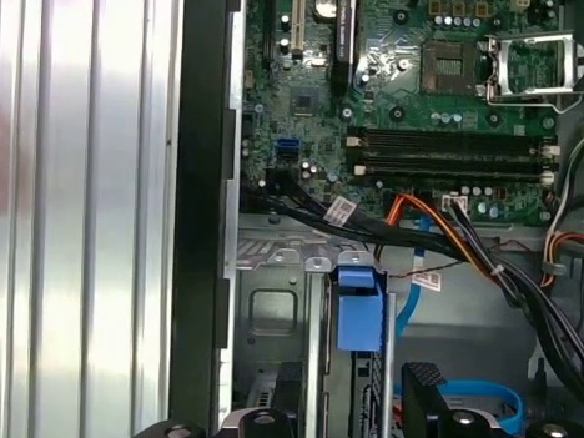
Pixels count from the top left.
In this photo, of pixel <107, 403> and pixel <184, 225>, the more distant one is pixel <107, 403>.
Pixel <260, 132> sits 0.372 m from the camera.
Between pixel <201, 278> and pixel <18, 357>, the nearer to the camera turns out to be pixel <201, 278>.
The distance between the lens and pixel <570, 240> is 0.348 m.
The camera sees pixel <305, 172> at a depth of 0.364 m.
